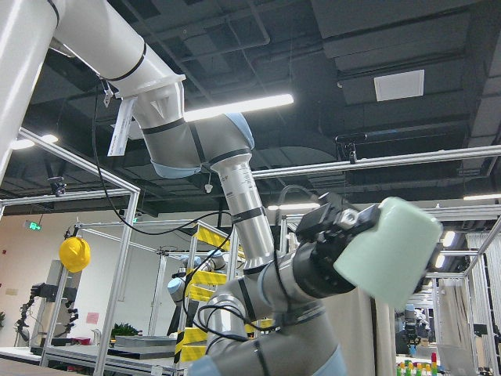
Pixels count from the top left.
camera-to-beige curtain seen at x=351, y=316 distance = 186.8 centimetres
